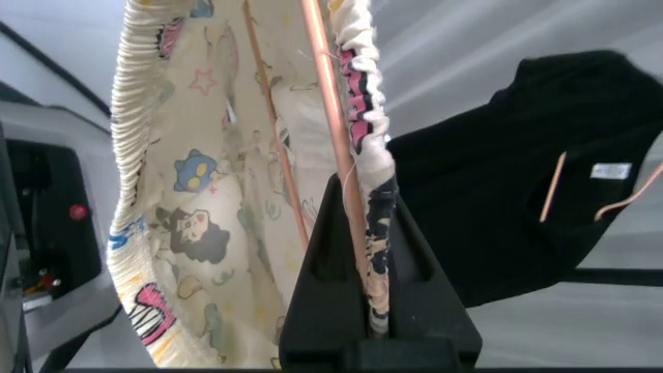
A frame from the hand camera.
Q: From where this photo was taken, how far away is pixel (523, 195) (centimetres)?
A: 50.0
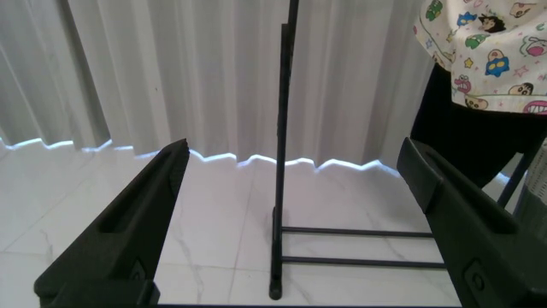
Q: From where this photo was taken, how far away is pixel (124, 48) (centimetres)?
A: 128.5
